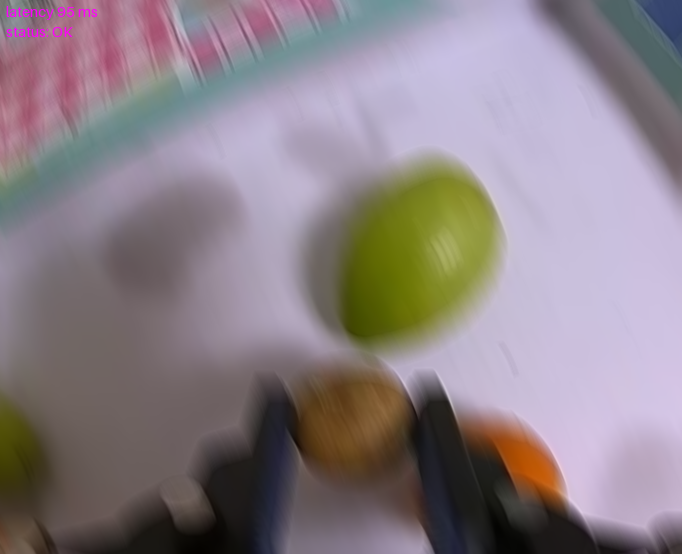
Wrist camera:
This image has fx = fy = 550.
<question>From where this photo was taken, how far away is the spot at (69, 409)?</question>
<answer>0.175 m.</answer>
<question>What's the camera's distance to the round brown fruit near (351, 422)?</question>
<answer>0.107 m.</answer>
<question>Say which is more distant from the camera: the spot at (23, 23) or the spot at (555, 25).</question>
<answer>The spot at (23, 23).</answer>
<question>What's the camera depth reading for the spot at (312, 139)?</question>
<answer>0.188 m.</answer>
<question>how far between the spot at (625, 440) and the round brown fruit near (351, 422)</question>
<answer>0.083 m.</answer>
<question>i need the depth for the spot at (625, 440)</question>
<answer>0.134 m.</answer>
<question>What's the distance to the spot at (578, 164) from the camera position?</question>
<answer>0.163 m.</answer>
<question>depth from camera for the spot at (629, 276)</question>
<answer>0.148 m.</answer>
